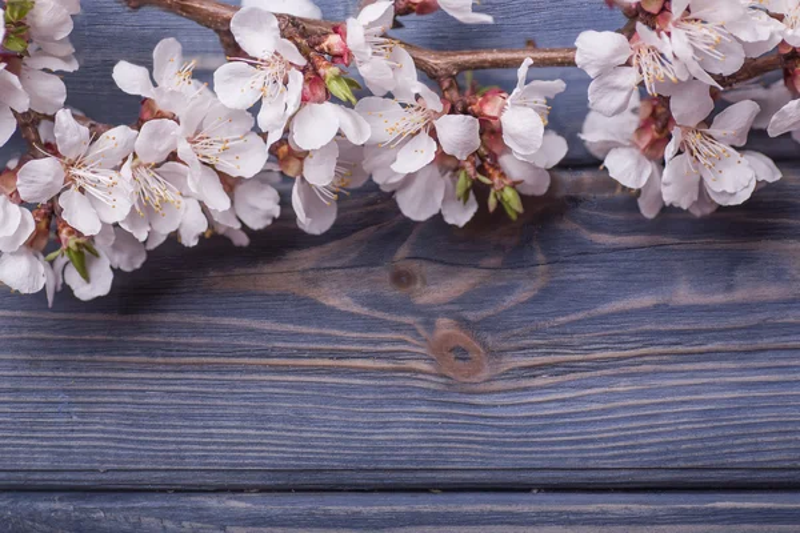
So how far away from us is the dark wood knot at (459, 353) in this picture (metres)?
About 0.310 m from the camera.
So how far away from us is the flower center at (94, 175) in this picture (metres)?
About 0.275 m from the camera.
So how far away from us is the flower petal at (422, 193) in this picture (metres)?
About 0.295 m from the camera.
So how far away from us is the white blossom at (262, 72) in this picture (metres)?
About 0.271 m from the camera.
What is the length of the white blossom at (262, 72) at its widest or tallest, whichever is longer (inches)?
About 1.1 in, I think.
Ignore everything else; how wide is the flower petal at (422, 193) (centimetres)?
1.3 cm or so.
